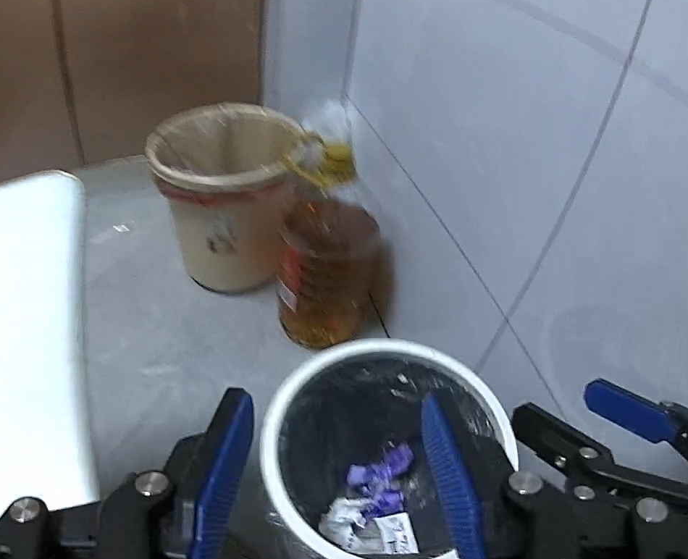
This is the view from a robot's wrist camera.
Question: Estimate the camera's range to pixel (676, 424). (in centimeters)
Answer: 16.6 cm.

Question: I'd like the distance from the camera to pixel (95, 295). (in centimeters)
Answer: 79.4 cm.

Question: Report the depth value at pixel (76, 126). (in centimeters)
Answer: 86.0 cm.

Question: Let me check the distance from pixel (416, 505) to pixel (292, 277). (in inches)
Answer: 14.9 in.

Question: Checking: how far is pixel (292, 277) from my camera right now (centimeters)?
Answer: 68.3 cm.

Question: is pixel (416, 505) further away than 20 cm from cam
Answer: Yes.

